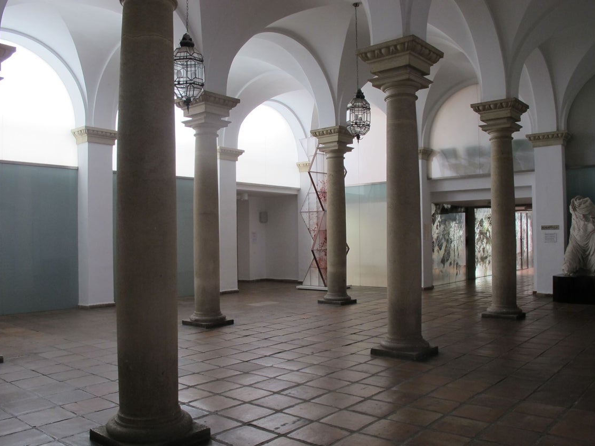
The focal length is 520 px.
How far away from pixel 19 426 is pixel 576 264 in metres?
12.2

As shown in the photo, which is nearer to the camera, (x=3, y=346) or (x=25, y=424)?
(x=25, y=424)

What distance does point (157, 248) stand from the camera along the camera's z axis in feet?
13.2

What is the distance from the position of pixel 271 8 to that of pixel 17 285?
8.26 metres

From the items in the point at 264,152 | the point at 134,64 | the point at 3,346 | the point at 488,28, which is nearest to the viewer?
the point at 134,64

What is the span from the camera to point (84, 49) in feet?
39.3

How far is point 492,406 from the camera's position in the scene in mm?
4862

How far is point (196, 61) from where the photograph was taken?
287 inches

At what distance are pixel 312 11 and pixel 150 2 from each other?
7947 mm

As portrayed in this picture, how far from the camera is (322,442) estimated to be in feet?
13.3

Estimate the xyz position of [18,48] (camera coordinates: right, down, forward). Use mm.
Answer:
(-6448, -4051, 12090)

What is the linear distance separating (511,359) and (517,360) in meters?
0.09

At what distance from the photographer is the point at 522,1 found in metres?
9.53

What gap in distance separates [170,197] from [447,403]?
10.5 ft

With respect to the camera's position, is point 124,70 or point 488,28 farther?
point 488,28

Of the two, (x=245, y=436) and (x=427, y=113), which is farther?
(x=427, y=113)

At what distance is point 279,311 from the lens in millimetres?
11454

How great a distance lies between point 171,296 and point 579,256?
452 inches

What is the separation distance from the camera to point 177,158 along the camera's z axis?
1550cm

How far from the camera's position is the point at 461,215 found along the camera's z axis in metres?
18.6

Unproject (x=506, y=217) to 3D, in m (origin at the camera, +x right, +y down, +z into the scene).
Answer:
(4.06, -0.11, 10.13)

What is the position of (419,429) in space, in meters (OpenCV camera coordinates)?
(1.01, 1.71, 4.30)

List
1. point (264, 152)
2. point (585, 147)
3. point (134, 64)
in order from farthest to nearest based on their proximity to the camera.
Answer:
point (264, 152), point (585, 147), point (134, 64)
